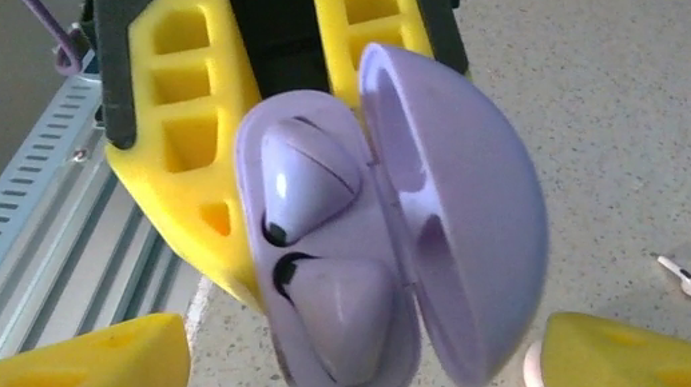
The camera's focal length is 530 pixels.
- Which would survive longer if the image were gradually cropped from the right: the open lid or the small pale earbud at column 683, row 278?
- The open lid.
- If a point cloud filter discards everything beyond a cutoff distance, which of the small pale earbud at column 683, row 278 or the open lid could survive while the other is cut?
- The open lid.
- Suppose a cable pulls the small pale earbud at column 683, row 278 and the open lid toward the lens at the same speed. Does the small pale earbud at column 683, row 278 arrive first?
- No.
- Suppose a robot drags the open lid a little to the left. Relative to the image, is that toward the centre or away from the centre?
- Toward the centre.
